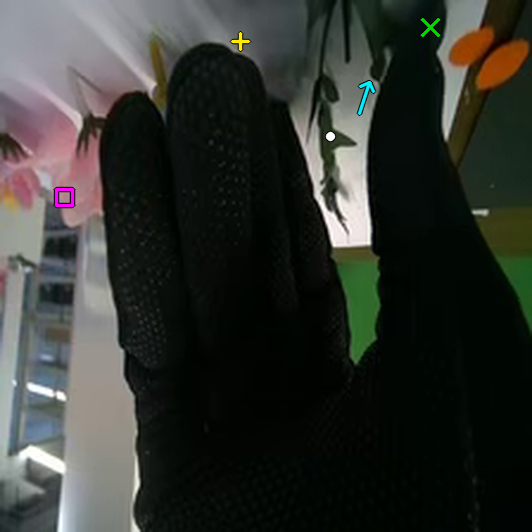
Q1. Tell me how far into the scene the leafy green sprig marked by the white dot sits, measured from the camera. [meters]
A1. Depth: 0.141 m.

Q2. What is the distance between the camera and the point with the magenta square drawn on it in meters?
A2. 0.122 m, roughly.

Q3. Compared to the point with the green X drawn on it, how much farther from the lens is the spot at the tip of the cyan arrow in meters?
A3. The spot at the tip of the cyan arrow is farther by 0.022 m.

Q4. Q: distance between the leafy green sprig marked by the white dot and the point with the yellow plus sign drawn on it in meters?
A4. I get 0.060 m.

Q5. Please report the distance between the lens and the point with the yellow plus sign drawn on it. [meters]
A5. Estimated at 0.100 m.

